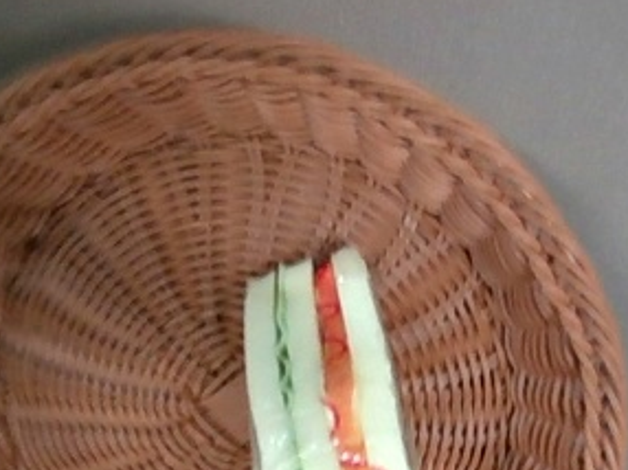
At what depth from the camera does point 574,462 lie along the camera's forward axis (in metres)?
0.296

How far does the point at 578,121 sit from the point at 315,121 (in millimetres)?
102

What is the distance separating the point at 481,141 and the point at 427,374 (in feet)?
0.334

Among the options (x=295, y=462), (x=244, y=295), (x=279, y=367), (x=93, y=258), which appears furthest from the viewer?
(x=93, y=258)

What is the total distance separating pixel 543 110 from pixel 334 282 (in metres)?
0.104

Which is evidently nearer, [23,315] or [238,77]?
[238,77]

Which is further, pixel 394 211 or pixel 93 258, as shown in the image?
pixel 93 258

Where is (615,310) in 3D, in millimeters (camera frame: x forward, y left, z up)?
(334, -121, -30)

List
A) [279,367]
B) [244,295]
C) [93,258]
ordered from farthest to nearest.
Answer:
[93,258]
[244,295]
[279,367]

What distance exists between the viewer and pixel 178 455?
35.3cm

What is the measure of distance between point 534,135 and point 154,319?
0.544 feet

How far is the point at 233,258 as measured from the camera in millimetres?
335

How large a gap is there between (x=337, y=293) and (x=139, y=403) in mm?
107

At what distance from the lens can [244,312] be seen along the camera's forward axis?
1.024 ft

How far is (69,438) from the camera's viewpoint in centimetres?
36.0

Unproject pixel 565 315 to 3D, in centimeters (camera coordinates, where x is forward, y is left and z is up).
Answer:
(27.6, -8.3, -2.7)

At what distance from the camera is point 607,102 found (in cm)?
32.1

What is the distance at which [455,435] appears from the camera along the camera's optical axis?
1.092 ft

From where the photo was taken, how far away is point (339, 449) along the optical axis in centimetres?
27.0

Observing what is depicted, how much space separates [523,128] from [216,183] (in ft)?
0.390

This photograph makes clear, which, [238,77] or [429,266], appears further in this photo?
[429,266]

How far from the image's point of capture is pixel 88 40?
0.345 metres

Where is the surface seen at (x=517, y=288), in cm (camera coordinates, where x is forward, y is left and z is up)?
(30.3, -7.3, -1.9)
